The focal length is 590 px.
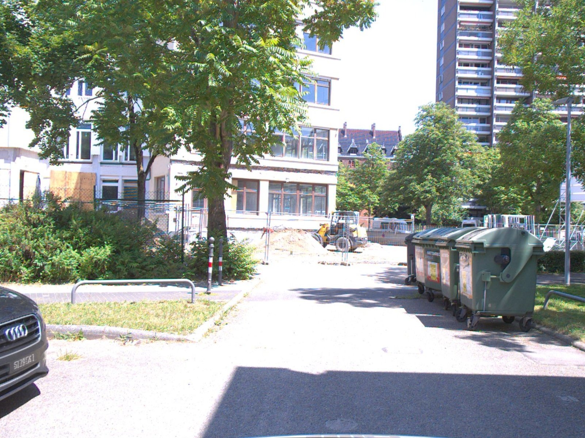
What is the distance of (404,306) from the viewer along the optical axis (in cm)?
1103

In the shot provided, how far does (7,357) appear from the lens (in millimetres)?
4236

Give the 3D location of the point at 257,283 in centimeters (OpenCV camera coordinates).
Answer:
(-85, 151, 1466)

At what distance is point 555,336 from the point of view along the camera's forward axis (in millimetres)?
7982

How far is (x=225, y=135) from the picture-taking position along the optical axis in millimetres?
15785

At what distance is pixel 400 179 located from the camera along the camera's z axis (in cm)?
5489

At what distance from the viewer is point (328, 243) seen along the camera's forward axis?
126 feet

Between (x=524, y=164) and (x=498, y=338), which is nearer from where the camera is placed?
(x=498, y=338)

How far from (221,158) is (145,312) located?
7.47 metres

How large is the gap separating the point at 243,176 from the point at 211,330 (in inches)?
1412

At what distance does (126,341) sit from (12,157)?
4103 cm

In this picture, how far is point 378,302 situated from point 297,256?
1770 cm

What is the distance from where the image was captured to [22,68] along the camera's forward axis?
14.1 metres

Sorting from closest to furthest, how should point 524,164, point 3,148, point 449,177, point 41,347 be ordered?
point 41,347
point 524,164
point 3,148
point 449,177

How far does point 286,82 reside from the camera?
14401 millimetres

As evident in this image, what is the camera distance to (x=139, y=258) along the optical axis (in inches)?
549

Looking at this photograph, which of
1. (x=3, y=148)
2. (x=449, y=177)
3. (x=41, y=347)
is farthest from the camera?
(x=449, y=177)

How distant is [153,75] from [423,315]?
796 centimetres

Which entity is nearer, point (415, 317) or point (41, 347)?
point (41, 347)

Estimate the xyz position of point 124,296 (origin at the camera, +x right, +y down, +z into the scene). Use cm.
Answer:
(-313, 138, 1118)

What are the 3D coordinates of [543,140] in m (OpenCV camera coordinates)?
(7.65, -2.29, 17.67)

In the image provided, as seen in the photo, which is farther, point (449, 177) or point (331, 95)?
point (449, 177)

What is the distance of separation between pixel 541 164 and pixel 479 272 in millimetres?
11518
